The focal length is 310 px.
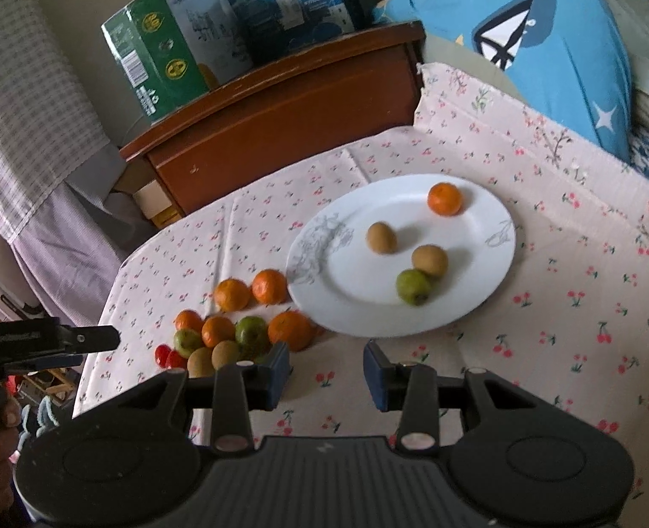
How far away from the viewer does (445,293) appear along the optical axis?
219 millimetres

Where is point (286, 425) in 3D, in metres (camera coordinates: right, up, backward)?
(-0.026, -0.110, -0.196)

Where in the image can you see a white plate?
[353,296]

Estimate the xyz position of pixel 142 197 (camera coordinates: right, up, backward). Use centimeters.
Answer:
(-40.1, 14.9, -60.9)

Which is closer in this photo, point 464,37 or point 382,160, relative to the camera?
point 464,37

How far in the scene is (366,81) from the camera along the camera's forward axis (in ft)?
1.348

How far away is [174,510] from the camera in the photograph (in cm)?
3.4

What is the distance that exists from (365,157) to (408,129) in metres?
0.088

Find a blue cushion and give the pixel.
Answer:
(562, 65)

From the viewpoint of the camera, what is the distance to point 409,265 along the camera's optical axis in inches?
10.17

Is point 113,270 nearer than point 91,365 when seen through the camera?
No

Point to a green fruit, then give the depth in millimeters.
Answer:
[413,287], 214 millimeters

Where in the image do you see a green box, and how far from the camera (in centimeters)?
(166,61), 34.0 centimeters

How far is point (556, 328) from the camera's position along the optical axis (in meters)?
0.169

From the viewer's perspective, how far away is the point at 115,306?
0.403m

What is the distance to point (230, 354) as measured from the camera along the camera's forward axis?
23.4 cm

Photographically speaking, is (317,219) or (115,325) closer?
(317,219)

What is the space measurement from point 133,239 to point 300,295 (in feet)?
1.869

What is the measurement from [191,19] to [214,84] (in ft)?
0.416

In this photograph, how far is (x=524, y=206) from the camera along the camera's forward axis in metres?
0.262

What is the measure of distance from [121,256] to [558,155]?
0.766m
